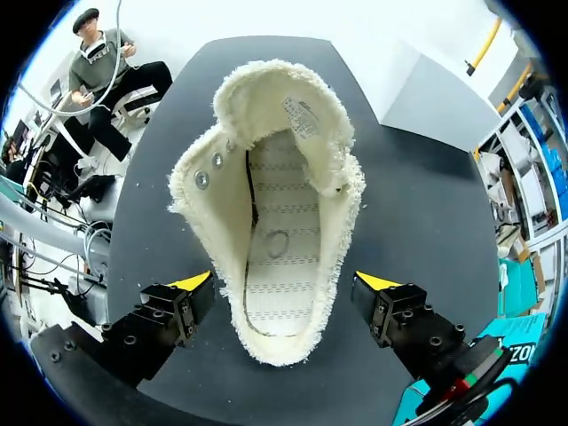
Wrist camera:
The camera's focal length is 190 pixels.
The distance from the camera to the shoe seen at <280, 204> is 18 centimeters.
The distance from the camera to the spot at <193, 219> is 9 centimeters.
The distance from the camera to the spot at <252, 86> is 7 centimeters.
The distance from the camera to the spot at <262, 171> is 19 centimeters.
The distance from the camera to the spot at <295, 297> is 15 centimeters.
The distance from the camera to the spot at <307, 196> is 18 centimeters.
